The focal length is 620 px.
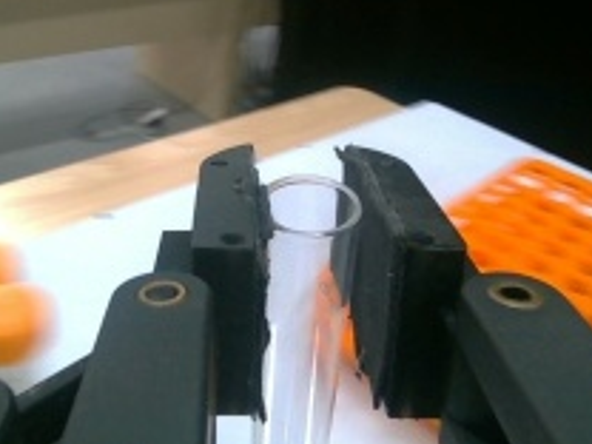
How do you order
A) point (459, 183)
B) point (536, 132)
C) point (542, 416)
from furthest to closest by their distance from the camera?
point (536, 132) → point (459, 183) → point (542, 416)

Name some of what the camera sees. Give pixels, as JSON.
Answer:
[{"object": "clear tube", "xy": [303, 334]}]

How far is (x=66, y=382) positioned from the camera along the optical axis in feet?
0.24

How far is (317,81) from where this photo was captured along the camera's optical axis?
157.5 centimetres

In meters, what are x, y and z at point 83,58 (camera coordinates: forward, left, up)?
(2.419, 0.865, 0.667)

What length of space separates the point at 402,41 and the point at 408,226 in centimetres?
144.1

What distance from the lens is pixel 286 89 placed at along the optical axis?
5.216 ft

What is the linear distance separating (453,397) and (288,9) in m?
1.52

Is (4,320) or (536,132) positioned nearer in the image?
(4,320)

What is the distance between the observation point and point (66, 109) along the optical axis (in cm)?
201.8

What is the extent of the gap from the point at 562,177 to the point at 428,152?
13.3 cm

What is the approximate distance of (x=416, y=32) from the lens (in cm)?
141.5

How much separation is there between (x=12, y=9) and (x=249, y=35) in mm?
738

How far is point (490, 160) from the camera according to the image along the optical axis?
0.56 metres

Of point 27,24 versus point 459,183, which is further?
point 27,24

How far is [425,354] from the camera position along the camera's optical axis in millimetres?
89

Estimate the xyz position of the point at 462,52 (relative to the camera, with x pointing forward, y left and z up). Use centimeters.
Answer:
(134.0, -35.2, 36.2)

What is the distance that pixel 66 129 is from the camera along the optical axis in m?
1.90
